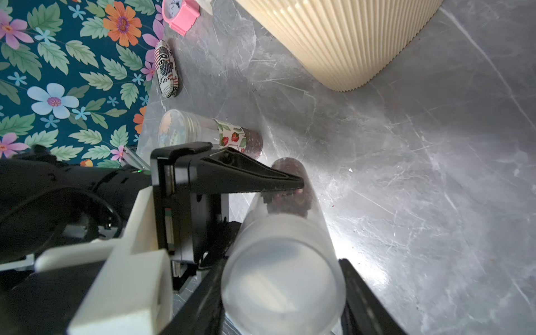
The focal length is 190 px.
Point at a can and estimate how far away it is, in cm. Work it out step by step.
Pixel: (166, 70)
Edges: (159, 41), (172, 97)
Apparent span = sqrt((172 - 159)^2 + (97 - 41)^2) = 57 px
Actual span ≈ 15.7 cm
Depth = focal length * actual span / apparent span = 190 * 15.7 / 57 = 52.3 cm
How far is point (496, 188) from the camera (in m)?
0.21
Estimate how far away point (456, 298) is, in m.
0.23
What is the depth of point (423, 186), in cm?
24.6
